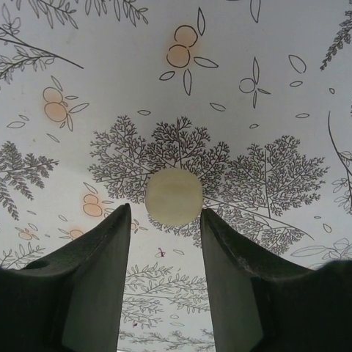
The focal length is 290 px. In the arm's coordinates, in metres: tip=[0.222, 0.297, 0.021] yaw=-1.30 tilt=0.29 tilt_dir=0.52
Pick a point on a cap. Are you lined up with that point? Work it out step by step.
Cap: at (174, 197)
Where the gripper would land: (165, 211)
Error right in the image ≈ 0.004 m
Error up in the image ≈ 0.012 m
Image right, in the arm's axes = (cos(yaw), sin(yaw)) = (cos(-1.30), sin(-1.30)) = (0.267, -0.964)
Image up, in the arm's axes = (-sin(yaw), cos(yaw)) = (0.964, 0.267)
Move = error right · image right + error up · image up = 0.004 · (0.267, -0.964) + 0.012 · (0.964, 0.267) = (0.013, -0.001) m
Goal = tip + move = (0.222, 0.297) + (0.013, -0.001) = (0.235, 0.296) m
Length of the move = √(0.013² + (-0.001)²) = 0.013 m
Lined up (within 0.02 m)? 0.013 < 0.02, so yes
